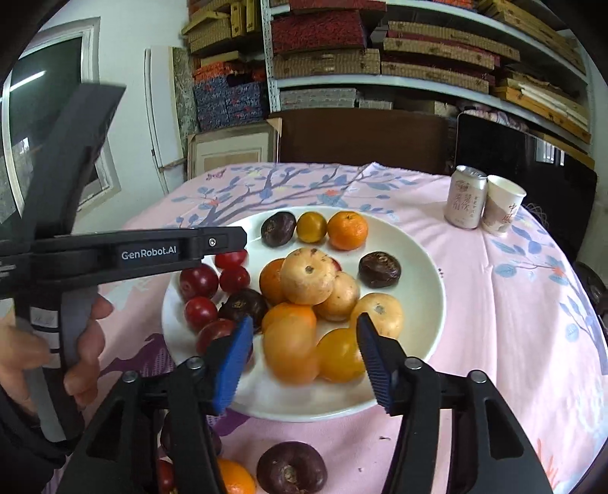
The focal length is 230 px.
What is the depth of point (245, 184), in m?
0.49
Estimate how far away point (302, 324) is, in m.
0.15
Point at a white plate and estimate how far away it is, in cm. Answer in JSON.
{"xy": [426, 266], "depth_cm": 20.4}
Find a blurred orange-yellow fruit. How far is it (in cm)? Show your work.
Pixel: (291, 355)
Opposite edges: (263, 352), (316, 348)
Span in the image = sqrt((316 - 263)^2 + (352 - 348)^2) = 53 px
Actual span ≈ 3.3 cm
Depth = focal length * actual span / span in the image = 230 * 3.3 / 53 = 14.3 cm
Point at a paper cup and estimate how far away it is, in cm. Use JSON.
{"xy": [504, 209], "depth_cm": 25.5}
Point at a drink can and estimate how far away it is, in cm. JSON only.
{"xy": [466, 198], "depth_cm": 28.4}
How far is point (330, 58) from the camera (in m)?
0.79
